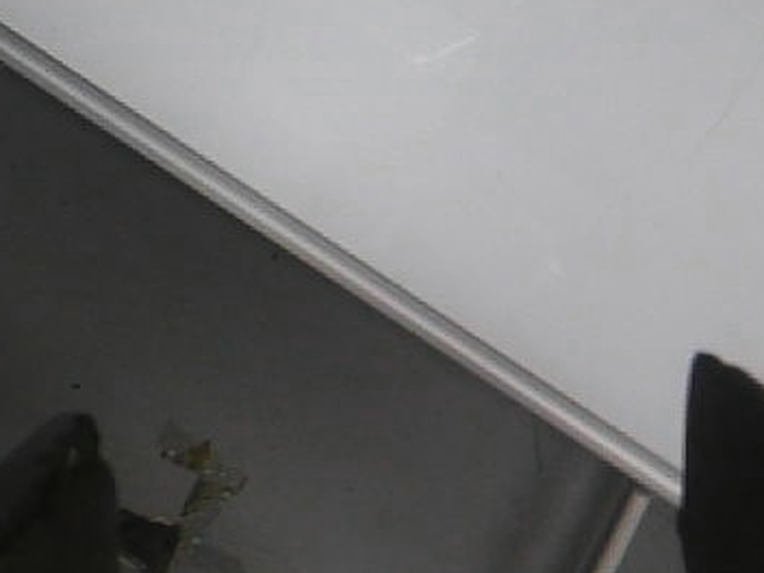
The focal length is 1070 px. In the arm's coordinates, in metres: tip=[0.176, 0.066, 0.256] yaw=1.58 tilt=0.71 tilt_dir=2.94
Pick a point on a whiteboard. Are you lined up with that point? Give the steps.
Whiteboard: at (645, 27)
Spot straight below the gripper: (231, 558)
Error right in the image ≈ 0.112 m
Error up in the image ≈ 0.157 m
Image right, in the arm's axes = (cos(yaw), sin(yaw)) = (cos(1.58), sin(1.58)) = (-0.009, 1.000)
Image up, in the arm's axes = (-sin(yaw), cos(yaw)) = (-1.000, -0.009)
Move = error right × image right + error up × image up = 0.112 × (-0.009, 1.000) + 0.157 × (-1.000, -0.009) = (-0.158, 0.111) m
New position = tip + move = (0.176, 0.066) + (-0.158, 0.111) = (0.018, 0.177) m
Distance to move = √((-0.158)² + 0.111²) = 0.193 m
Lined up (within 0.02 m)? 0.193 ≥ 0.02, so no
